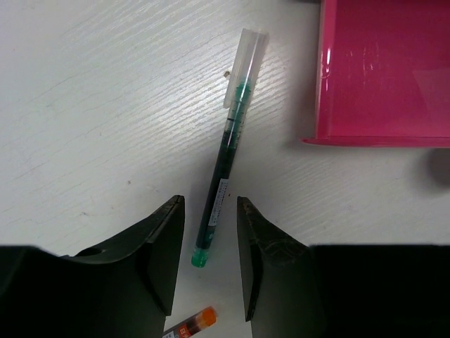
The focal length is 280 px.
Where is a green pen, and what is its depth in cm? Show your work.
Position in the image: (254, 41)
Endpoints: (194, 265), (256, 31)
Size in the image = sqrt((256 - 194)**2 + (265 - 31)**2) = 242 px
Physical size ~ 14.3 cm
Depth = focal length * physical size / size in the image = 280 * 14.3 / 242 = 16.5 cm
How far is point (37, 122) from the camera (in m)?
0.169
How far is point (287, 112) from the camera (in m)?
0.160
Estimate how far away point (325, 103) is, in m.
0.115
